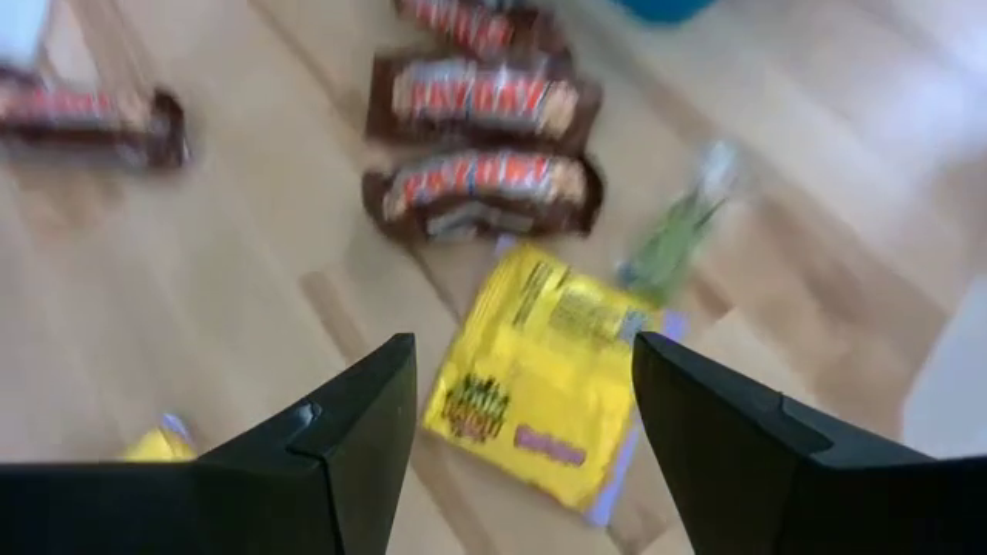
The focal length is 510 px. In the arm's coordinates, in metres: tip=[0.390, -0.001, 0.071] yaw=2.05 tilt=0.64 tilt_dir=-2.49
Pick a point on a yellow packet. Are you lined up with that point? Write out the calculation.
Yellow packet: pixel (540, 378)
Where the gripper would land, going straight down: (549, 381)
Gap right in the image ≈ -0.003 m
Gap up in the image ≈ 0.001 m
Image right, in the arm's axes = (cos(yaw), sin(yaw)) = (cos(2.05), sin(2.05)) = (-0.461, 0.887)
Image up, in the arm's axes = (-sin(yaw), cos(yaw)) = (-0.887, -0.461)
Move = gap right × image right + gap up × image up = -0.003 × (-0.461, 0.887) + 0.001 × (-0.887, -0.461) = (0.000, -0.003) m
New position = tip + move = (0.390, -0.001) + (0.000, -0.003) = (0.390, -0.004) m
Length of the move = √(0.000² + (-0.003)²) = 0.003 m
Lined up (within 0.02 m)? 0.003 < 0.02, so yes
